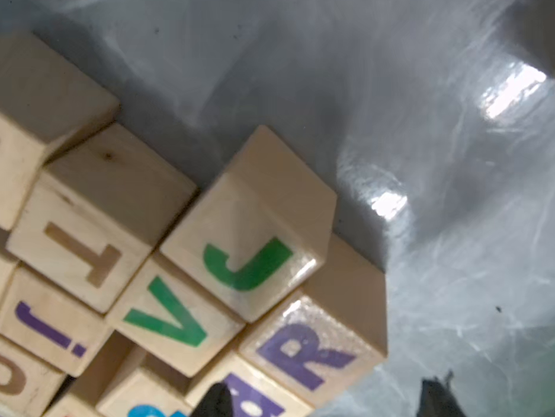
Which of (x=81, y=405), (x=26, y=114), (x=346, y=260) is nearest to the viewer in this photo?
(x=26, y=114)

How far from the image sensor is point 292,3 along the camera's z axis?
9.2 centimetres

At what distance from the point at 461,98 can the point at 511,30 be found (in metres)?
0.017

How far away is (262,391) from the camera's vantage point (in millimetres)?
115

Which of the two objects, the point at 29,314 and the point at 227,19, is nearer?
the point at 227,19

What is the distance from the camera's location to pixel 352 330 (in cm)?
9.9

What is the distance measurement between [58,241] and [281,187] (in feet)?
0.186

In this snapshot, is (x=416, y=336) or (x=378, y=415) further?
(x=378, y=415)

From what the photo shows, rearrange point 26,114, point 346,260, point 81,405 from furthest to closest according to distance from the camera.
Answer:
point 81,405, point 346,260, point 26,114

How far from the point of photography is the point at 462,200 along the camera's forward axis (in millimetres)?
106

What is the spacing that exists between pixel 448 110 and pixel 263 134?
4.7 centimetres

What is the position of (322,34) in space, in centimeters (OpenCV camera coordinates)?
(1.1, -3.9, 9.3)

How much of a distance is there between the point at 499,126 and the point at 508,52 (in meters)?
0.017

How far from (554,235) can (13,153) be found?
137mm

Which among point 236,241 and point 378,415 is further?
point 378,415

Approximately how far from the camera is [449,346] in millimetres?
133

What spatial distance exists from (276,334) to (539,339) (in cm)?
8.7

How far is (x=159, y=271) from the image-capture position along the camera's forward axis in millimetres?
101

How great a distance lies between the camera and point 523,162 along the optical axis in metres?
0.098

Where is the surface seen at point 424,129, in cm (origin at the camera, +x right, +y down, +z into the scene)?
(3.8, -1.9, 9.9)

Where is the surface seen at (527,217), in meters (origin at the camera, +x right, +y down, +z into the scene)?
(0.069, 0.002, 0.105)

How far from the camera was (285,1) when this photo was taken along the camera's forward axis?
9.2cm

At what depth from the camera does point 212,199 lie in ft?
0.289
